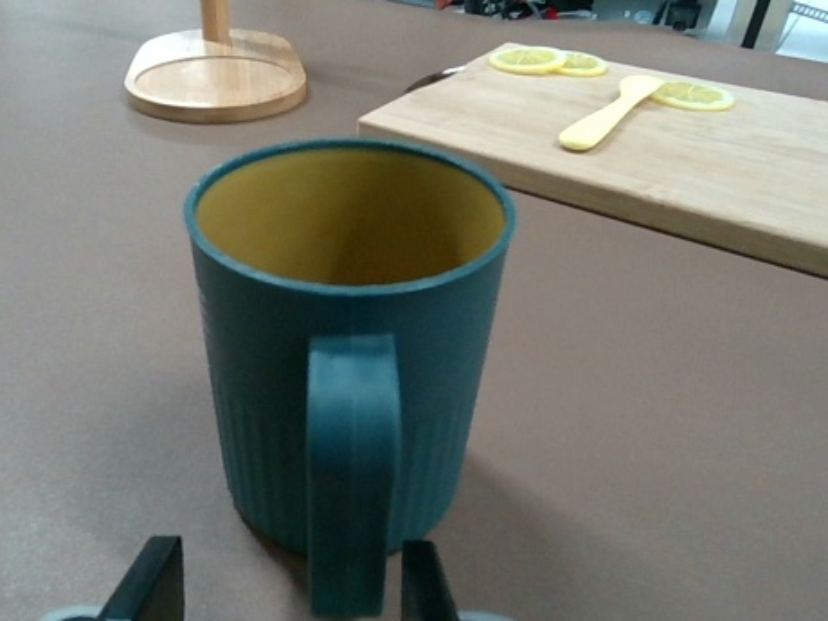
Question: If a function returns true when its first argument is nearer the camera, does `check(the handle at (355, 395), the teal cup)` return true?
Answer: Yes

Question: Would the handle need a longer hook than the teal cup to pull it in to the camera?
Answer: No

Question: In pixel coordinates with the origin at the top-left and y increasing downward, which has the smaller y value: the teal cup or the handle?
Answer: The teal cup

